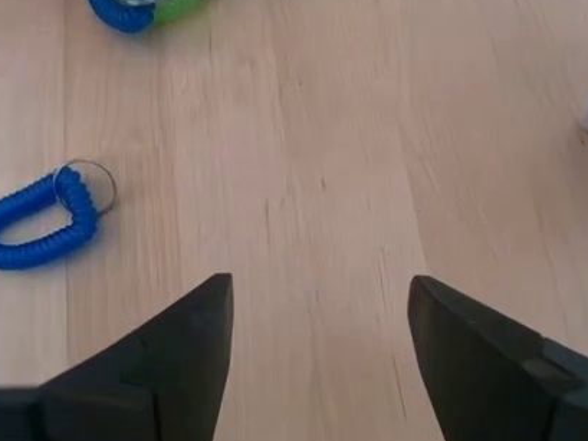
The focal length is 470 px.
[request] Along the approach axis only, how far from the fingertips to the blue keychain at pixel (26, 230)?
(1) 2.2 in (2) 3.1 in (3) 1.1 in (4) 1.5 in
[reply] 2
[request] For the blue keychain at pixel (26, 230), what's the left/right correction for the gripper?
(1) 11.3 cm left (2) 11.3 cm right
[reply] 1
